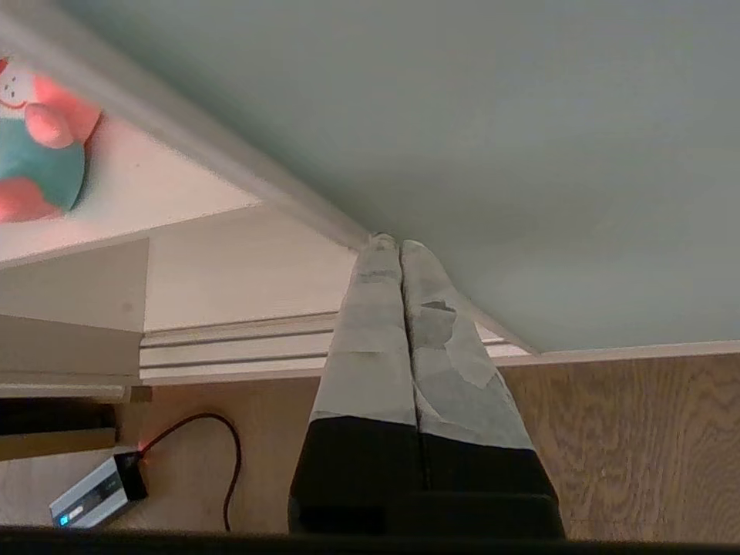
I need to know if the spot at 718,516 is closer than 40cm to the camera.
a) No
b) Yes
-> a
I'd like to know the distance between the spot at 68,399 and the spot at 581,424.
a) 45.8cm
b) 69.7cm
c) 106.0cm
d) 161.3cm
-> c
Is the spot at 587,445 more than 30cm from where the picture was taken?
a) No
b) Yes
-> b
